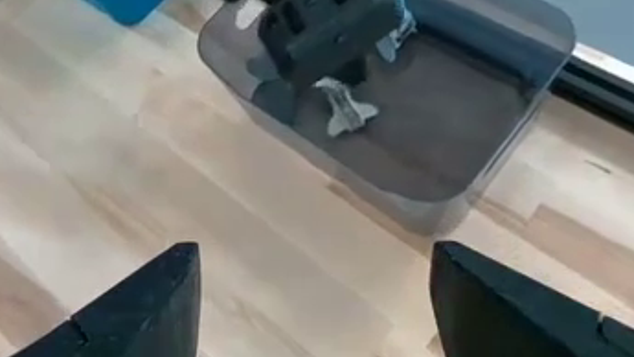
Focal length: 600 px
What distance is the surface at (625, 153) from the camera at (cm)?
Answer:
About 38.4 cm from the camera.
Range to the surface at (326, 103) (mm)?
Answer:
I'd say 437 mm.
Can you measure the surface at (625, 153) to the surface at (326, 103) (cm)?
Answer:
Just about 19.5 cm.
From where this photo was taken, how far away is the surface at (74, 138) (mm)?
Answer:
I'd estimate 469 mm.
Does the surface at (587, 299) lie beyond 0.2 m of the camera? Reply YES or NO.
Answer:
YES
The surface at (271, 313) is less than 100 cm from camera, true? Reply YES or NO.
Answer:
YES
